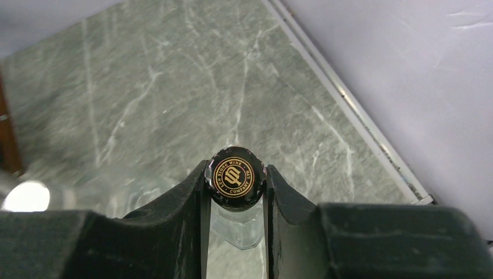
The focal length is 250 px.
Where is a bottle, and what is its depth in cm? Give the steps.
Location: (235, 175)
Edges: (211, 198), (260, 198)
Span in pixels = 260 - 211 = 49 px
Real span ~ 2.2 cm
Distance from the camera = focal length * real span / span in pixels = 250 * 2.2 / 49 = 11.2 cm
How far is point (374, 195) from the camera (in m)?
0.39
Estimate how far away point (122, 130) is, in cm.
43.5
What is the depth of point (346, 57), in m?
0.44
